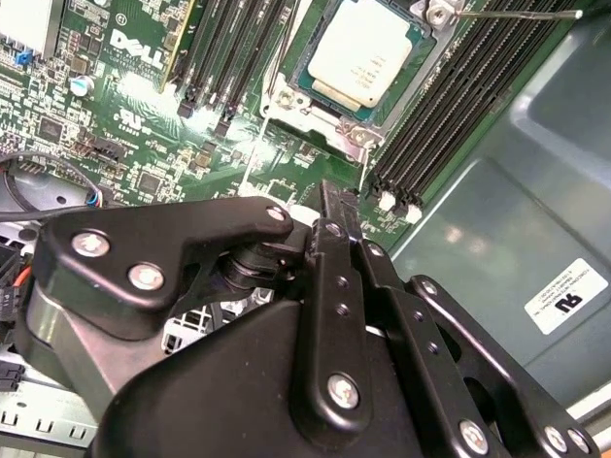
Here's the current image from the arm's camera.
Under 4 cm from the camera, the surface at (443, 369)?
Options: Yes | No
No

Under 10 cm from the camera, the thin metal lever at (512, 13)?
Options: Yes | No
No

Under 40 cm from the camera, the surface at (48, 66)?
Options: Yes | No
Yes

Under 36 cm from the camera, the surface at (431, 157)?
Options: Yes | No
Yes

